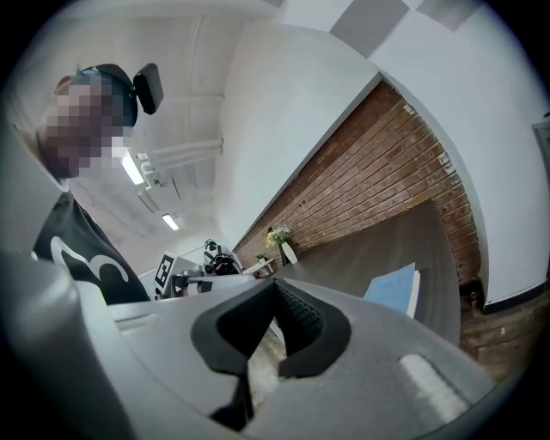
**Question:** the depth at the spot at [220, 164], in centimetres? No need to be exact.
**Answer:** About 219 cm.

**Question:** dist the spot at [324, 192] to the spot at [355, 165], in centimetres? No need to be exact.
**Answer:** About 32 cm.

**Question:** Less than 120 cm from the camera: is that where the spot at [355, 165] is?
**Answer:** Yes.

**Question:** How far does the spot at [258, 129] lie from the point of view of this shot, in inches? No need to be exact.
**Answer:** About 44 in.

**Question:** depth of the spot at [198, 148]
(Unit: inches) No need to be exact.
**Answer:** About 65 in.

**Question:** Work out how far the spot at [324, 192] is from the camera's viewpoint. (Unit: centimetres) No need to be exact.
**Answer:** About 98 cm.

